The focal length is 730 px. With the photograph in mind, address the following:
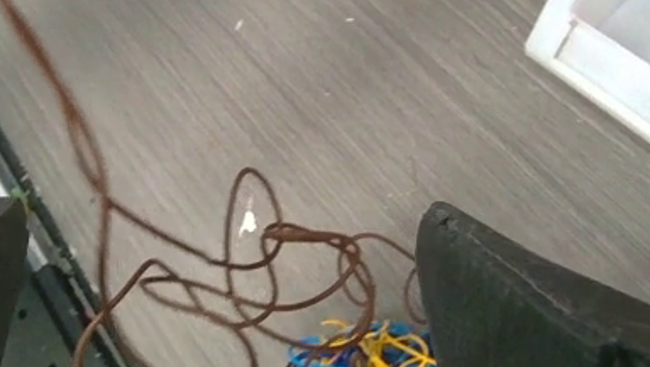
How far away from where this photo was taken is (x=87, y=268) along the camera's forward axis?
1.418 ft

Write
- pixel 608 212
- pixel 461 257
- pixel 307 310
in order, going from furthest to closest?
pixel 307 310 > pixel 608 212 > pixel 461 257

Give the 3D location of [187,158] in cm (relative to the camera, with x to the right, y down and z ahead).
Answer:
(-8.2, -1.5, 42.8)

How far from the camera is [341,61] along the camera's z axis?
1.348 ft

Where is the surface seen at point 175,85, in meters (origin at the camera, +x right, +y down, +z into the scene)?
(-0.093, -0.061, 0.442)

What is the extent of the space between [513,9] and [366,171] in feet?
0.371

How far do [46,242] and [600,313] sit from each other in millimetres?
409

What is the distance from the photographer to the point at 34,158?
0.463 m

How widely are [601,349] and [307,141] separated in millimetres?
330

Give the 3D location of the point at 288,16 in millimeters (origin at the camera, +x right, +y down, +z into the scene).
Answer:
(-22, -99, 428)

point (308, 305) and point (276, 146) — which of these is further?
point (276, 146)

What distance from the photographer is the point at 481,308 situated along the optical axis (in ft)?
0.385

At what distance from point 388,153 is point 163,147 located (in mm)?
137

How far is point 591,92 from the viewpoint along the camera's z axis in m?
0.335

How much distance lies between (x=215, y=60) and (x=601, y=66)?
21.5 cm

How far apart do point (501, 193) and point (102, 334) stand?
0.234m

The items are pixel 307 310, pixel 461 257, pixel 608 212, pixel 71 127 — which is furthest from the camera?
pixel 71 127

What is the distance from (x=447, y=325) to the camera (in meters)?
0.135

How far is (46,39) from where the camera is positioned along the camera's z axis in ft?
1.589

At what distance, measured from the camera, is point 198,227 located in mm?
415

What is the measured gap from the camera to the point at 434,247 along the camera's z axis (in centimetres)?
14.1

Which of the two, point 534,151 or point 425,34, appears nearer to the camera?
point 534,151

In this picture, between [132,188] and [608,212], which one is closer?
[608,212]
